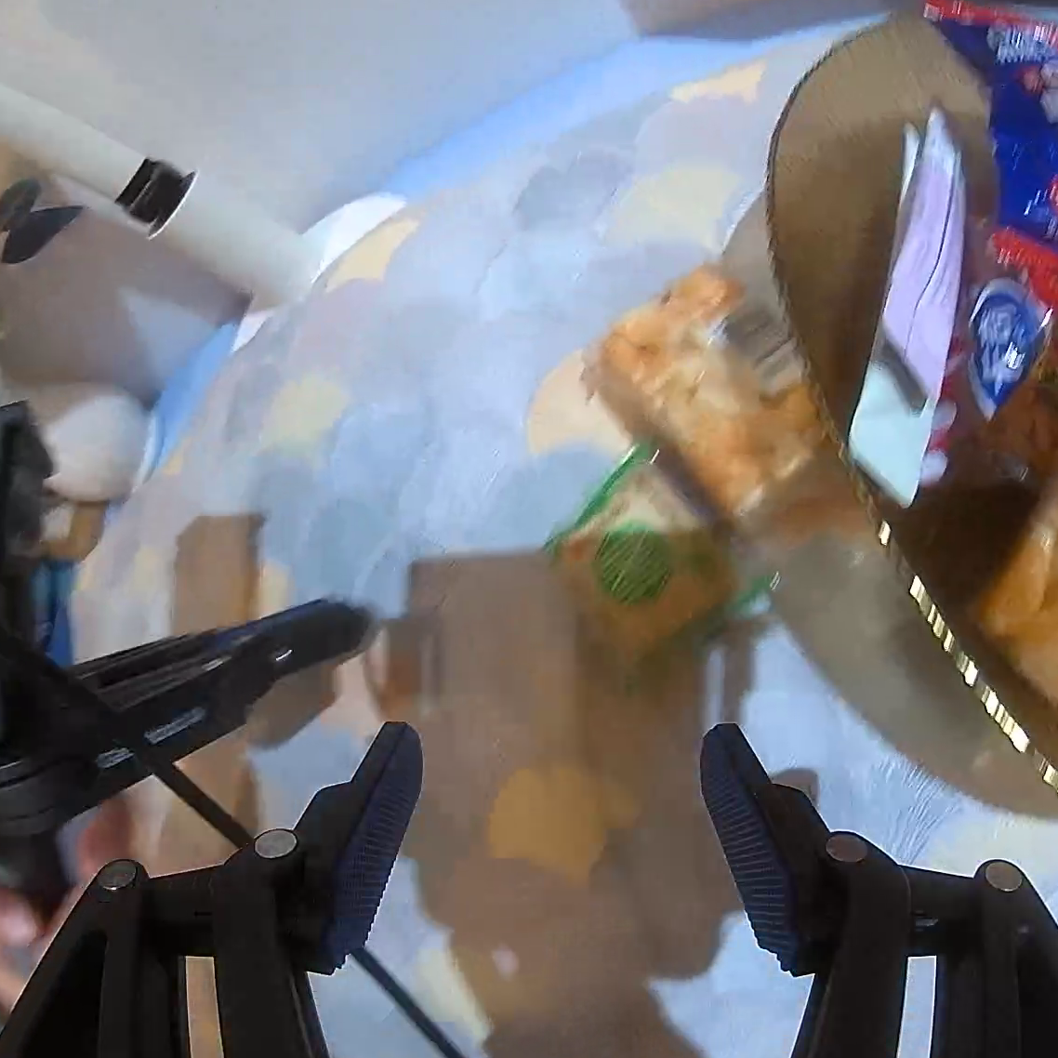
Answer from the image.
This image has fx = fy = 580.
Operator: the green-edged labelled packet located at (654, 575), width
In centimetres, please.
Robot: ~5 cm
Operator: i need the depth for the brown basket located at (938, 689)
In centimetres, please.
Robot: ~13 cm
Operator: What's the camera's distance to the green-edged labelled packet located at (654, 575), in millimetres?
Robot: ~158 mm
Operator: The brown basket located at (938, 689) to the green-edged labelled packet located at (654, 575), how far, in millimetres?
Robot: ~89 mm
